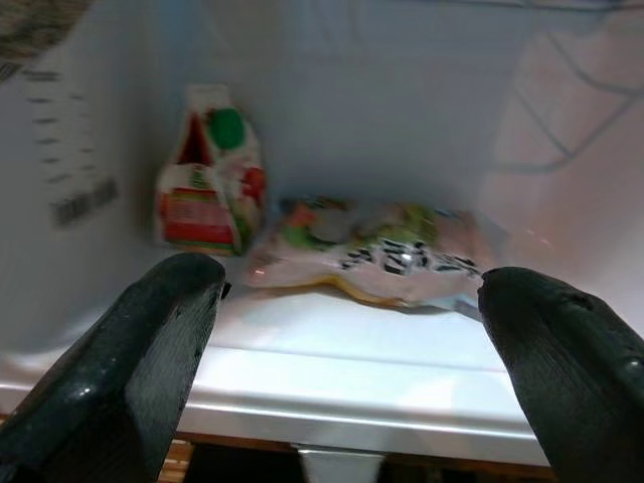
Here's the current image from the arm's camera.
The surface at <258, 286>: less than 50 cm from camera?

yes

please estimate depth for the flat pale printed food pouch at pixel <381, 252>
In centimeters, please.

28.0

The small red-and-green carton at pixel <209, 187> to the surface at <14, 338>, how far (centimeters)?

15.3

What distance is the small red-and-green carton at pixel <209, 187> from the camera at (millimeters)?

311

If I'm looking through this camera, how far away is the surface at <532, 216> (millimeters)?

334

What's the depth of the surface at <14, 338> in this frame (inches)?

8.9

